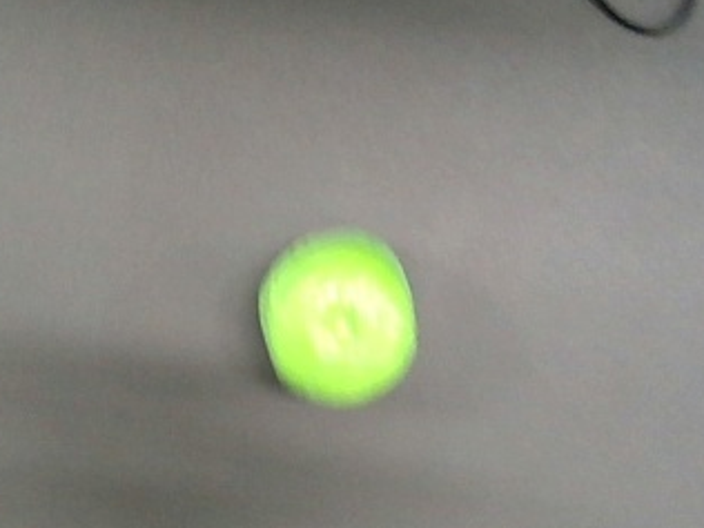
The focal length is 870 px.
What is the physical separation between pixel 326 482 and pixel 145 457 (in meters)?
0.087

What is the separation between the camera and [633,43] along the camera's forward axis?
1.334 feet

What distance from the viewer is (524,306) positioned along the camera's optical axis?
41.2 cm

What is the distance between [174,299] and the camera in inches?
15.90

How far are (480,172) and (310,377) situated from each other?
130 mm

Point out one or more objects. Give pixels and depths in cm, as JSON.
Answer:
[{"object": "apple", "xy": [337, 313], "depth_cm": 34.4}]

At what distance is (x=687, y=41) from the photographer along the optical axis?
0.408 meters

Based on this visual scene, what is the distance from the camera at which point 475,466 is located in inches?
16.39

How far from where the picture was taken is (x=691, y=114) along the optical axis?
0.410 metres

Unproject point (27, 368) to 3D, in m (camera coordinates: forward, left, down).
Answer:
(0.403, 0.155, 0.050)

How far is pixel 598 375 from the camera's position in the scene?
0.416 meters

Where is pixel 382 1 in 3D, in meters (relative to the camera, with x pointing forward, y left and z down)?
(0.400, -0.013, -0.121)

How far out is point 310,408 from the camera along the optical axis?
0.410 m

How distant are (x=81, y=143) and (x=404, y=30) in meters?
0.160

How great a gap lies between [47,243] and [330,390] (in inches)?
6.15
